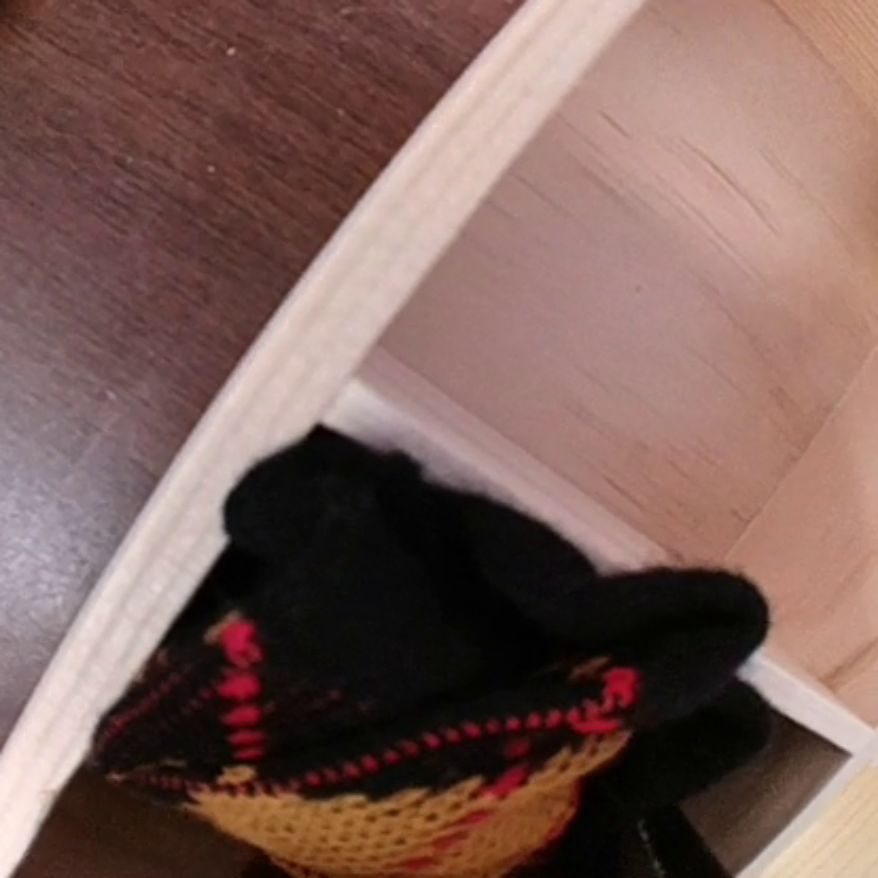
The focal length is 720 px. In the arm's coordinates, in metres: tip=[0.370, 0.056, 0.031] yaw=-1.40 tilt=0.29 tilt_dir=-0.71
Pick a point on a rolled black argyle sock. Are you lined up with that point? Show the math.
Rolled black argyle sock: pixel (437, 654)
Where the gripper would land: (447, 691)
Error right in the image ~ -0.010 m
Error up in the image ~ 0.044 m
Image right, in the arm's axes = (cos(yaw), sin(yaw)) = (cos(-1.40), sin(-1.40)) = (0.170, -0.985)
Image up, in the arm's axes = (-sin(yaw), cos(yaw)) = (0.985, 0.170)
Move = error right * image right + error up * image up = -0.010 * (0.170, -0.985) + 0.044 * (0.985, 0.170) = (0.042, 0.017) m
New position = tip + move = (0.370, 0.056) + (0.042, 0.017) = (0.412, 0.073) m
Distance to move = sqrt(0.042**2 + 0.017**2) = 0.045 m
Lined up (within 0.02 m)? 0.045 >= 0.02, so no
